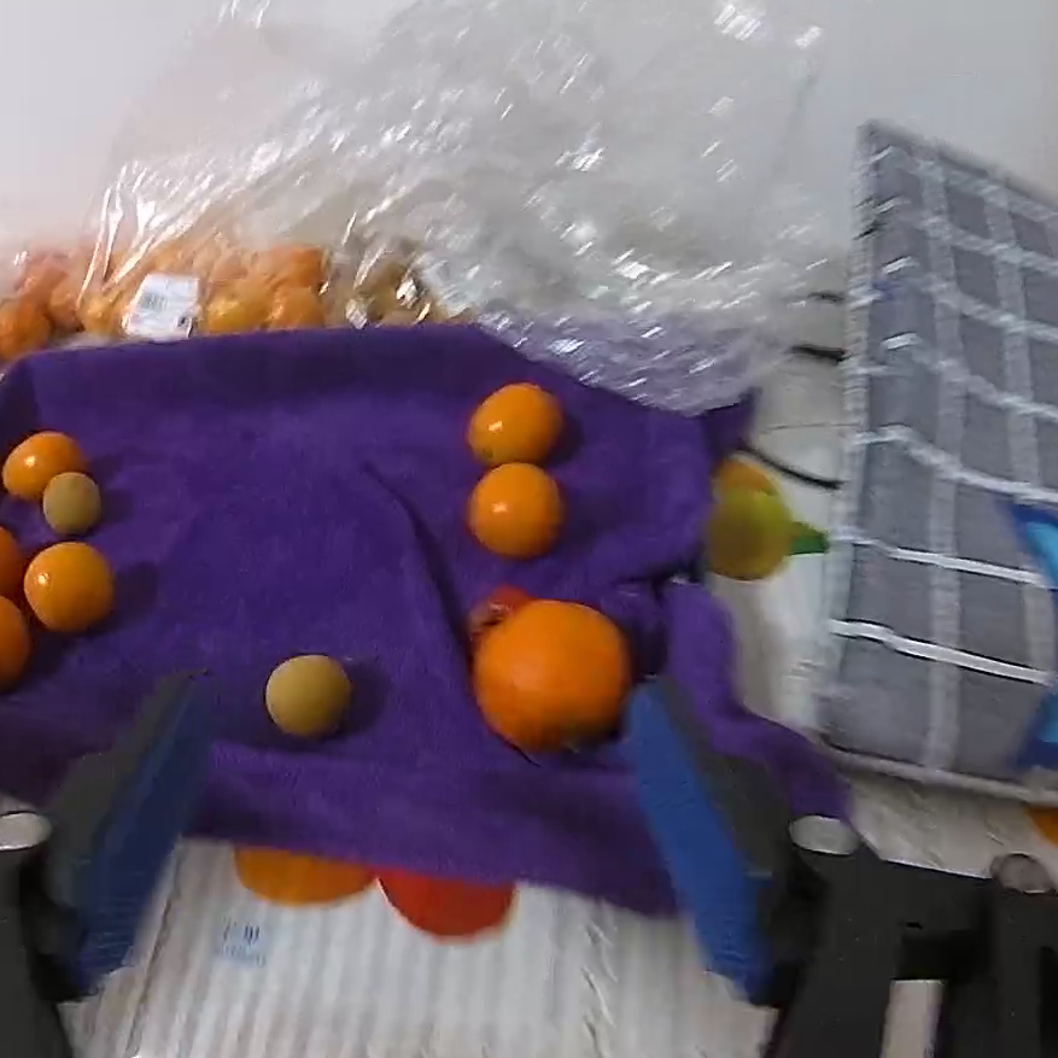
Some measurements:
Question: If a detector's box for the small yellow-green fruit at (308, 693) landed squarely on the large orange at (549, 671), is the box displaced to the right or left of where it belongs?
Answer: right

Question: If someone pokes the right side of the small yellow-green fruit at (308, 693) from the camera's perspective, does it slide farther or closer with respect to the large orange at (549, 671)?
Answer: farther

